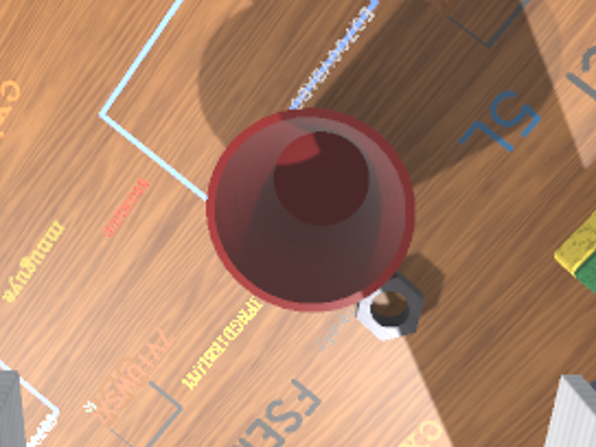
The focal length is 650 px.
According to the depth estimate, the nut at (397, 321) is 294 millimeters from the camera.
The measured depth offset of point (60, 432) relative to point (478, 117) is 52 millimeters.
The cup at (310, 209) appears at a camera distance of 290 millimeters.
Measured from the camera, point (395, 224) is 225 millimeters away.
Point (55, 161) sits 301 millimeters from the camera.
